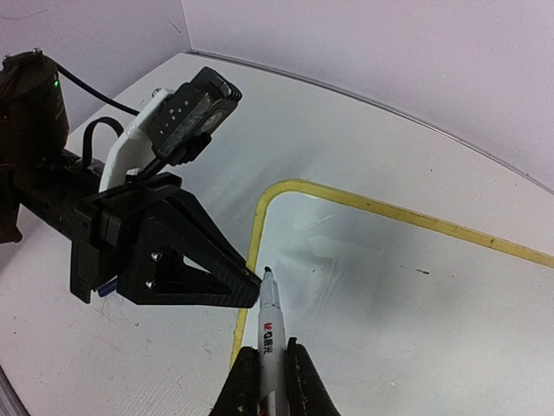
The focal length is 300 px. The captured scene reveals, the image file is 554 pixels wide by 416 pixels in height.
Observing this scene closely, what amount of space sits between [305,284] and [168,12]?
29.53 inches

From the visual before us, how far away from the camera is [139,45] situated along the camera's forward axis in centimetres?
59.7

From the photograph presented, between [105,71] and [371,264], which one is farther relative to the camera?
[105,71]

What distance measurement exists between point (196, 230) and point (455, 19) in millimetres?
473

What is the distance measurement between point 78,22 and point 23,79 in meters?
0.51

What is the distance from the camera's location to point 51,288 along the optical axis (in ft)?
1.06

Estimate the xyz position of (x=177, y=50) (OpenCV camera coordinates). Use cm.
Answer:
(-25.1, -43.2, 70.6)

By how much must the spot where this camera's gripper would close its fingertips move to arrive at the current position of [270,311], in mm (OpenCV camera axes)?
(-2, -14, 12)

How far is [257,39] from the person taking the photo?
59.4 cm

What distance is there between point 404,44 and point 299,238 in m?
0.44

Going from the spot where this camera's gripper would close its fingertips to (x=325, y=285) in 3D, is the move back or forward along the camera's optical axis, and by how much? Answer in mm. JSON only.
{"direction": "forward", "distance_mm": 68}

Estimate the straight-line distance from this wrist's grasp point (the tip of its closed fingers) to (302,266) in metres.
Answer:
0.07

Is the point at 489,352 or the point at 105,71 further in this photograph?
the point at 105,71

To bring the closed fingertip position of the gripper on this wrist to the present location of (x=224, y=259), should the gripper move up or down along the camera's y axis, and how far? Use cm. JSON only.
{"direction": "up", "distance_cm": 2.4}

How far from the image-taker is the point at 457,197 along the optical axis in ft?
1.23

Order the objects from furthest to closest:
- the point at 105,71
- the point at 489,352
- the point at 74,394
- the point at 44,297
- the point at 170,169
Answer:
the point at 105,71 → the point at 170,169 → the point at 44,297 → the point at 74,394 → the point at 489,352

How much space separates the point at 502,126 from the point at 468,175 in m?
0.13

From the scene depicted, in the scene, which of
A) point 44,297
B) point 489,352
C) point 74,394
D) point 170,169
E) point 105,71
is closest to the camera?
point 489,352

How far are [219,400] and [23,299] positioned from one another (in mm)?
431

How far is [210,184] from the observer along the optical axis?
40.8 centimetres

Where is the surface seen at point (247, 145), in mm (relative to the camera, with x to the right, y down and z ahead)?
(-35, -99, 449)

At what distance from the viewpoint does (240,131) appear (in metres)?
0.47

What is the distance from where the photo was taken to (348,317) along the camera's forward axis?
0.16 metres

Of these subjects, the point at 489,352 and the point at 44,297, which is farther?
the point at 44,297

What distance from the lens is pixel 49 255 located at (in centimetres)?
35.3

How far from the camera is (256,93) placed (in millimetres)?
532

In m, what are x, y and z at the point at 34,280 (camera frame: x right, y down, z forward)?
(-0.341, 0.102, 0.330)
